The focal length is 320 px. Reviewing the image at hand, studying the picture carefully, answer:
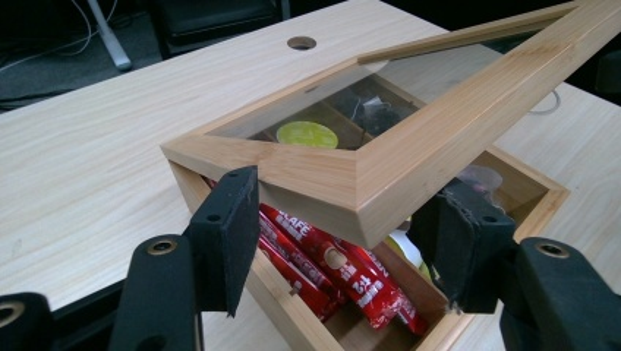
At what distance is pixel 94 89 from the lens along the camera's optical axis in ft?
1.419

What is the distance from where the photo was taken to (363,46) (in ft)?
1.766

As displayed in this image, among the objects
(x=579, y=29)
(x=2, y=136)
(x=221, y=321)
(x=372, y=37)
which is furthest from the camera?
(x=372, y=37)

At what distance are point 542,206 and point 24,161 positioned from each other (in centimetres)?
50.1

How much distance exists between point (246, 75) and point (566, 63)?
0.410m

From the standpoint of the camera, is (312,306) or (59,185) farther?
(59,185)

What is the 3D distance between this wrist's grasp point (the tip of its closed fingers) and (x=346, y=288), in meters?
0.103

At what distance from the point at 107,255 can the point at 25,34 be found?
1746mm

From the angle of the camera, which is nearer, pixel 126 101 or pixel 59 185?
pixel 59 185

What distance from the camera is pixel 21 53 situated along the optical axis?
1.621 meters

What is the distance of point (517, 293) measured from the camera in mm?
64

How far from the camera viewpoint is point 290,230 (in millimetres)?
216

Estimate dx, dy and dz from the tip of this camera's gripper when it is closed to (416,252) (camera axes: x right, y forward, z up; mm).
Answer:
(69, 121, -49)

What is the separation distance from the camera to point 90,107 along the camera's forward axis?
408 millimetres

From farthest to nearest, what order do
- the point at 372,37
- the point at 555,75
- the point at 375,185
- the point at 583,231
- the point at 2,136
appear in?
1. the point at 372,37
2. the point at 2,136
3. the point at 583,231
4. the point at 555,75
5. the point at 375,185

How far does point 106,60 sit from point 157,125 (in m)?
1.609

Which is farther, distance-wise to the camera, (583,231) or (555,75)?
(583,231)

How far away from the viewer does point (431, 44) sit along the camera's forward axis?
0.281 m

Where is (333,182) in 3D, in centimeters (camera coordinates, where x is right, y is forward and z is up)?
(0.6, 8.6, -0.2)

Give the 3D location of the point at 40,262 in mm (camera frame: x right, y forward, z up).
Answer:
(-233, 272, -75)

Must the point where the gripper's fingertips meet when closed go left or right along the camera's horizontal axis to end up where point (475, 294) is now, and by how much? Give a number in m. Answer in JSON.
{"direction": "right", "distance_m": 0.028}

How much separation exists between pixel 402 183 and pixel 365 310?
13.6 centimetres

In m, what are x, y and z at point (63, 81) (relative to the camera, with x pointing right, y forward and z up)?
(-1.177, 1.502, 0.452)

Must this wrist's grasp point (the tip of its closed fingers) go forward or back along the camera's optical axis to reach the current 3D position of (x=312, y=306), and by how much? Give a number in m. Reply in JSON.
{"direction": "forward", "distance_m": 0.085}

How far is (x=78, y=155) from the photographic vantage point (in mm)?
354

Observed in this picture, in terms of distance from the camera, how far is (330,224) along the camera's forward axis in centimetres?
8.5

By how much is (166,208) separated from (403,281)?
0.231 meters
